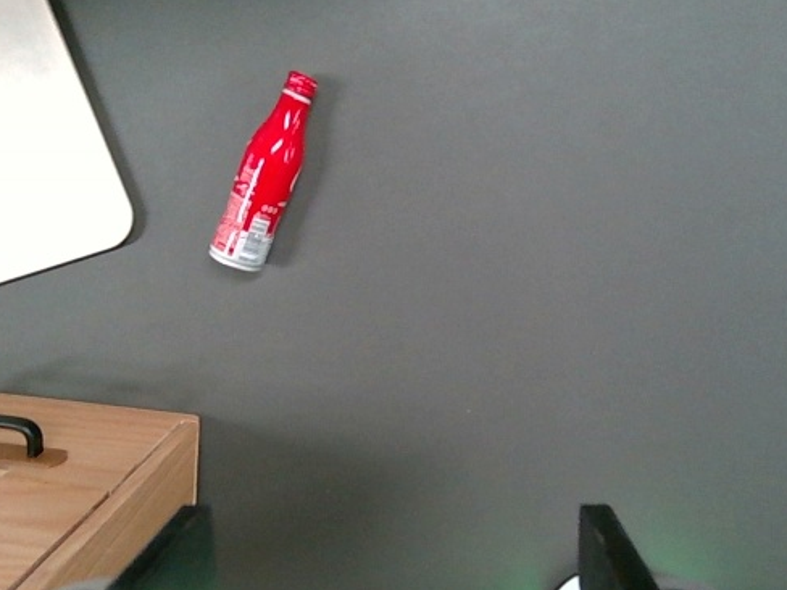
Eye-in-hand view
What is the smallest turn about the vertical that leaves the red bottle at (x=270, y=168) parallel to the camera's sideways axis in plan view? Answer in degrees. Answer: 67
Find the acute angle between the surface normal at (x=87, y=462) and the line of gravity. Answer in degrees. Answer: 88
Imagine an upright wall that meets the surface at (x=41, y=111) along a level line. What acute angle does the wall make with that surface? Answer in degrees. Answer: 89
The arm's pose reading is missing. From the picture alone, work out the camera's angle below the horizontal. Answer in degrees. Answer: 79
